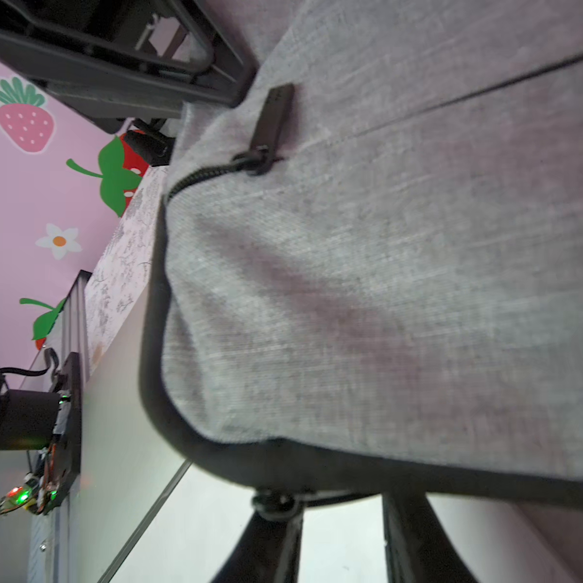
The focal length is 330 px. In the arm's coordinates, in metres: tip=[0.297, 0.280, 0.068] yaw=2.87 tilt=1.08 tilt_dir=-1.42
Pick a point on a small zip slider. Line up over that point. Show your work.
Small zip slider: at (277, 505)
Going straight down, the gripper lands at: (341, 472)
Offset right in the image: about 0.005 m (measured in the arm's xy plane; from this camera angle, the point appears left of the landing spot)
Offset up in the image: about -0.005 m
Image right, in the arm's axes = (cos(yaw), sin(yaw)) = (cos(2.87), sin(2.87)) = (-0.963, 0.268)
Image up, in the arm's axes = (-sin(yaw), cos(yaw)) = (-0.268, -0.963)
Move = offset right * image right + offset up * image up = 0.005 * (-0.963, 0.268) + (-0.005) * (-0.268, -0.963) = (-0.003, 0.006) m
New position = tip + move = (0.297, 0.280) + (-0.003, 0.006) = (0.294, 0.286) m
Length of the move = sqrt((-0.003)^2 + 0.006^2) = 0.007 m
Already lined up (within 0.02 m)? 0.007 < 0.02, so yes
